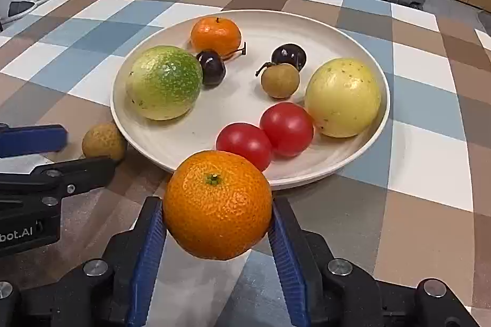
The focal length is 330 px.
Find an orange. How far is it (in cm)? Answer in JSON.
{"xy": [218, 204], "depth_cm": 11.1}
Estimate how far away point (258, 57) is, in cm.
31.2
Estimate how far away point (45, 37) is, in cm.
39.9
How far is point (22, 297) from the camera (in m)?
0.068
